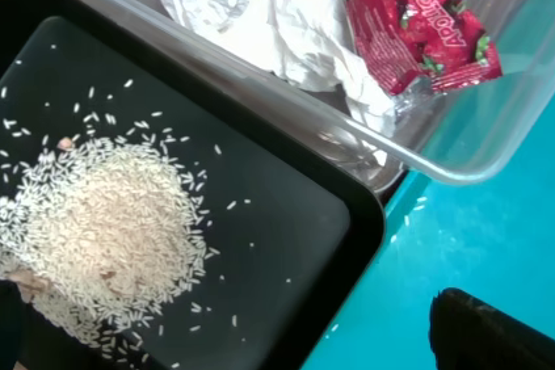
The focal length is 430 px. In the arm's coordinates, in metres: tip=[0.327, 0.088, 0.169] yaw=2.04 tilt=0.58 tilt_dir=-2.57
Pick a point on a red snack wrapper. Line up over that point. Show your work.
Red snack wrapper: pixel (421, 37)
Spot straight below the gripper: (246, 242)
Error right in the image ≈ 0.087 m
Error up in the image ≈ 0.106 m
Image right, in the arm's axes = (cos(yaw), sin(yaw)) = (cos(2.04), sin(2.04)) = (-0.452, 0.892)
Image up, in the arm's axes = (-sin(yaw), cos(yaw)) = (-0.892, -0.452)
Move = error right × image right + error up × image up = 0.087 × (-0.452, 0.892) + 0.106 × (-0.892, -0.452) = (-0.134, 0.030) m
Target = tip + move = (0.327, 0.088) + (-0.134, 0.030) = (0.193, 0.118) m
Length of the move = √((-0.134)² + 0.030²) = 0.137 m
Lined up before the move (within 0.02 m)? 0.137 ≥ 0.02, so no
